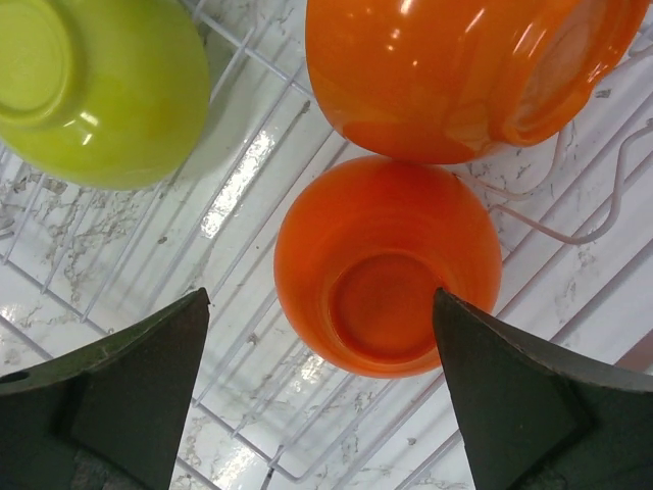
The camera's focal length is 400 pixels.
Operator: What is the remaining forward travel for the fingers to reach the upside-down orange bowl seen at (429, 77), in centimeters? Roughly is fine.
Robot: Looks like 2 cm.
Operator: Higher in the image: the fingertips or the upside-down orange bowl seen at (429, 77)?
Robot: The upside-down orange bowl seen at (429, 77) is higher in the image.
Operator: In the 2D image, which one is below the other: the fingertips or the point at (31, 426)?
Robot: The point at (31, 426) appears below the fingertips in the 2D image.
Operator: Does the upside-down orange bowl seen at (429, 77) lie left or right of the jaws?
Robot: Right!
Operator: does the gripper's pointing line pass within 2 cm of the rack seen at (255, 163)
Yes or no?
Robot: No.
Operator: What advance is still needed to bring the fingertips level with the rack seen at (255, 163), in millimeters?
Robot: Close to 108 mm.
